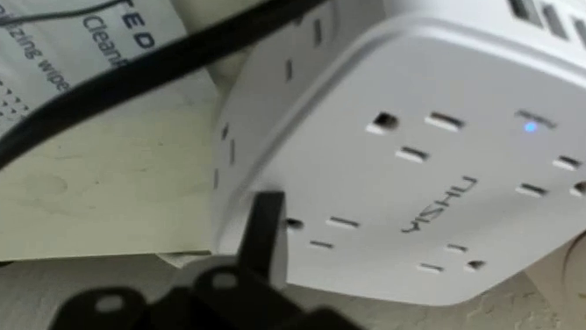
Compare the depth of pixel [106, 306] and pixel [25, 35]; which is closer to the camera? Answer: Pixel [106, 306].
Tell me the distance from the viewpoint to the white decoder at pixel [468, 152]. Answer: 14.5 cm.
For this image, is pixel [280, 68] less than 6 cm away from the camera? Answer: No.
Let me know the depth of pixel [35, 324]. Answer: 28.6 cm.
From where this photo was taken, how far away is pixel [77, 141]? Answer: 20.2 cm.
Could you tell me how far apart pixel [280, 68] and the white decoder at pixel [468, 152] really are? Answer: 4.8 cm.
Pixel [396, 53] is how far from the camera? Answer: 12.0 cm.
